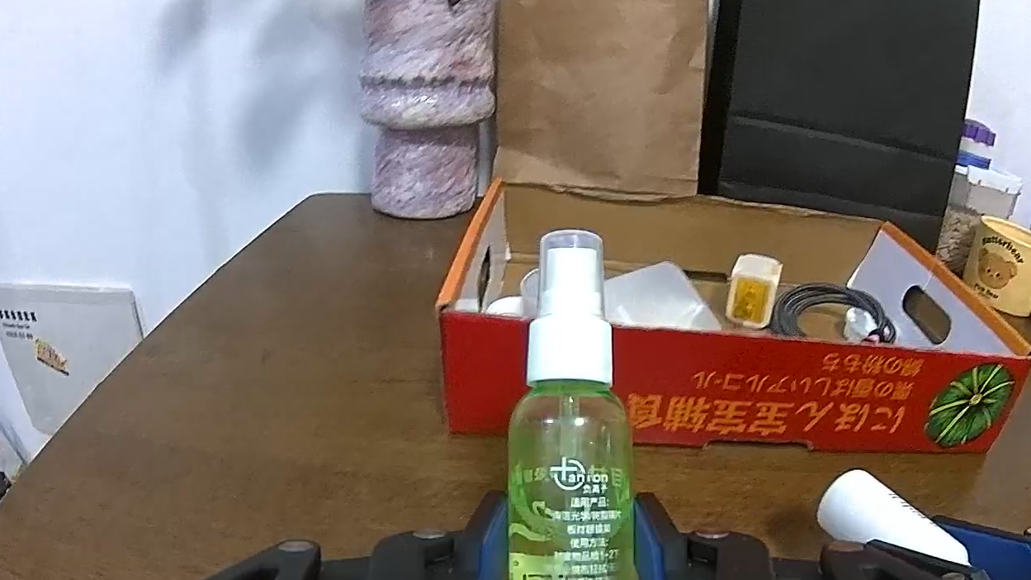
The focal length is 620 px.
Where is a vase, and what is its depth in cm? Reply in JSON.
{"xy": [427, 81], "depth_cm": 49.6}
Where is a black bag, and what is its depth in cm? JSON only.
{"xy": [844, 44], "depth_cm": 47.9}
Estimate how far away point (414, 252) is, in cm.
50.8
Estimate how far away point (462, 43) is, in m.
0.496
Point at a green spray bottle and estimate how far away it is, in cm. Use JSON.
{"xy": [569, 439], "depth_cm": 13.7}
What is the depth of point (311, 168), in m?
0.663
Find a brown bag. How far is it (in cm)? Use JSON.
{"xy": [601, 44], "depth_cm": 53.6}
